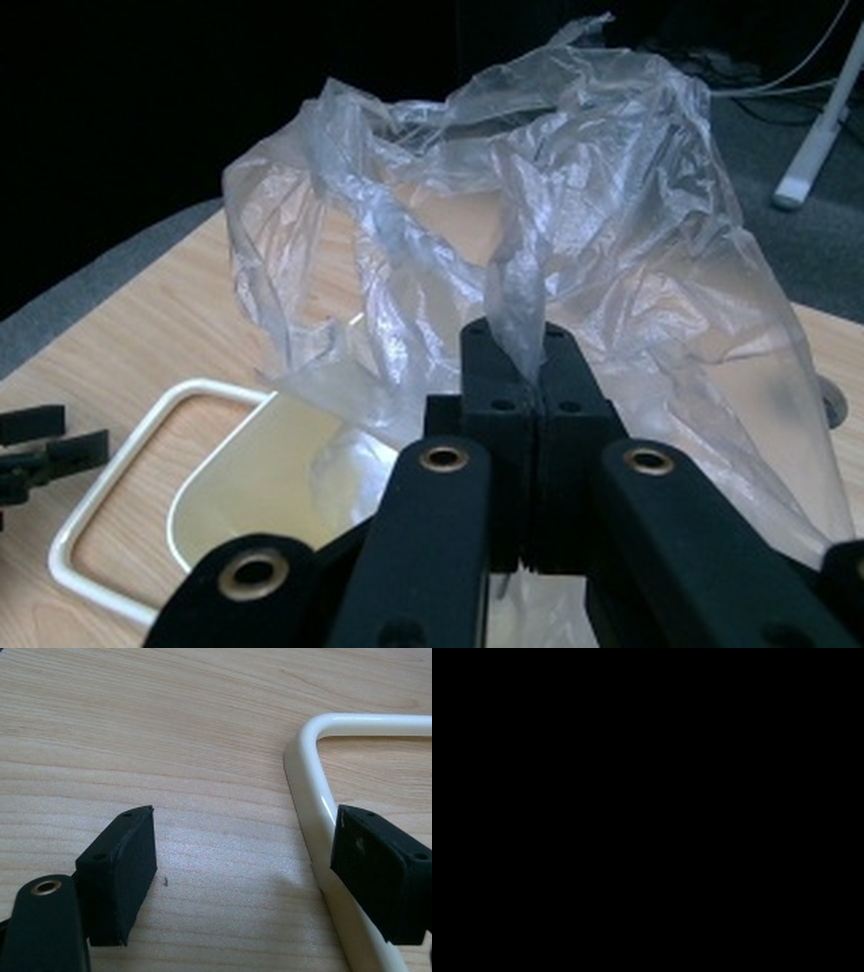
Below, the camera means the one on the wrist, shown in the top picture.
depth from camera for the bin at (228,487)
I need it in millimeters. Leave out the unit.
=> 267
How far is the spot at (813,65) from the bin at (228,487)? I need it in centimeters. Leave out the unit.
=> 196.6
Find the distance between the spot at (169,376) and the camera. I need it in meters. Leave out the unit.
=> 0.478
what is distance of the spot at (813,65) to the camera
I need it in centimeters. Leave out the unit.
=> 161.2
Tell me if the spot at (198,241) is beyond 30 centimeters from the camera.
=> yes
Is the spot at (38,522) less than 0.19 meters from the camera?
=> no
